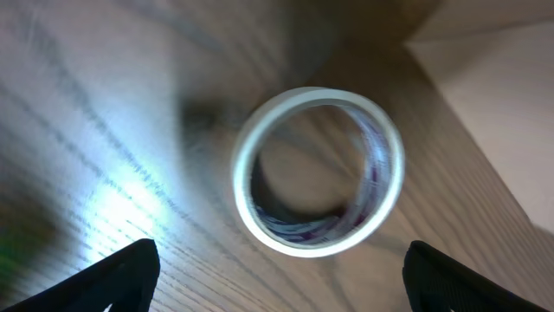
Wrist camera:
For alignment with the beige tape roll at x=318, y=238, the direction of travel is right.
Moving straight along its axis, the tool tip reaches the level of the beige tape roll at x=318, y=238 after 0.053 m.
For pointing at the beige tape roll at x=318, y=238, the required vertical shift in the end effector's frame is down.
